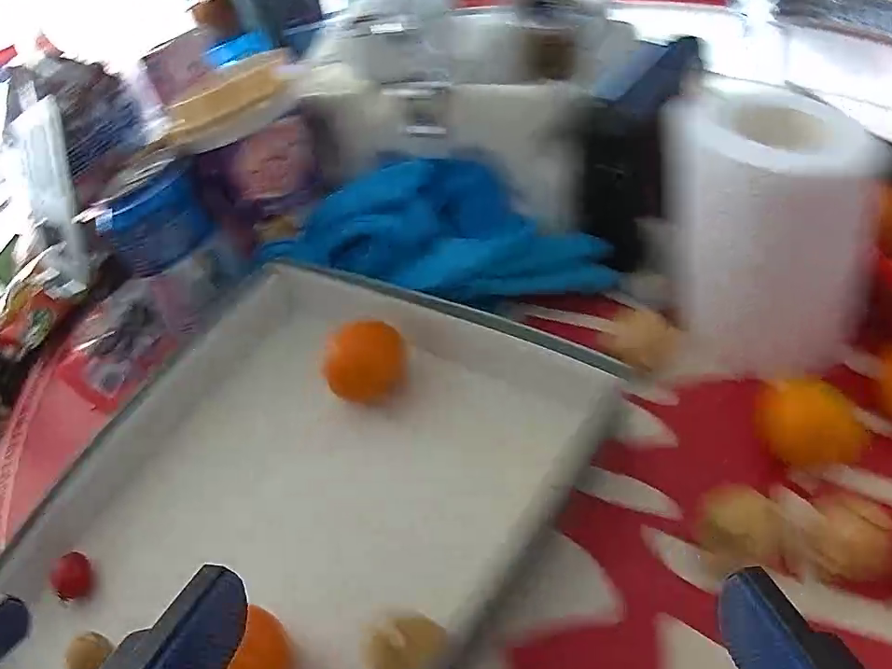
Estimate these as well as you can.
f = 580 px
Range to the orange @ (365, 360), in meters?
It's roughly 0.238 meters from the lens.
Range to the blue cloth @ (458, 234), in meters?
It's roughly 0.277 meters from the lens.
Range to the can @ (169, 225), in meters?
It's roughly 0.256 meters from the lens.
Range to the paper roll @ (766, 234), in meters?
It's roughly 0.173 meters from the lens.
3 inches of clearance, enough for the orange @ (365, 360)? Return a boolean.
true
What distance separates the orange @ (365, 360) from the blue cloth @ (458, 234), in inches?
approx 3.4 inches
